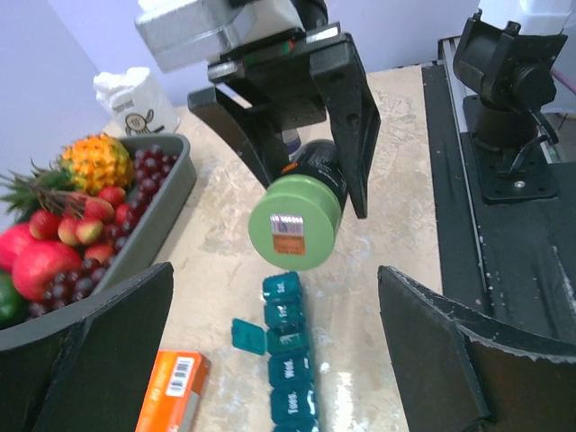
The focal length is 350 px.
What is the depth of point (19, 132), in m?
0.641
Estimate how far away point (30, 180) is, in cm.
51.5
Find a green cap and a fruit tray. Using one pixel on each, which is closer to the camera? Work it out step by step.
Green cap: at (294, 222), depth ≈ 18.9 cm
Fruit tray: at (140, 249), depth ≈ 44.4 cm
Depths: 18.9 < 44.4
Answer: green cap
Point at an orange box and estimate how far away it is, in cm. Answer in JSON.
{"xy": [178, 377], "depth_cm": 33.3}
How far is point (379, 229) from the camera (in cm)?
40.8
